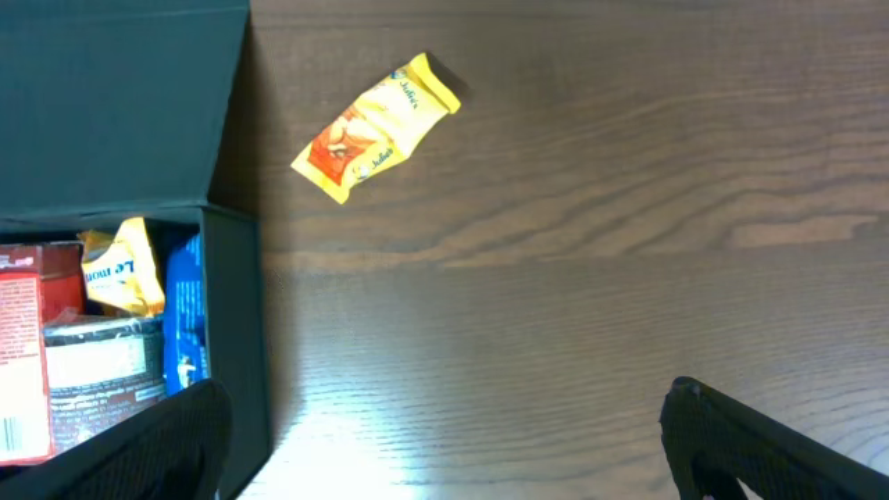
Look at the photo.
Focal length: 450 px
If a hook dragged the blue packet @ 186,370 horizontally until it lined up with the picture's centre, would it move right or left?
right
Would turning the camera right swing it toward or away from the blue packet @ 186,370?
away from
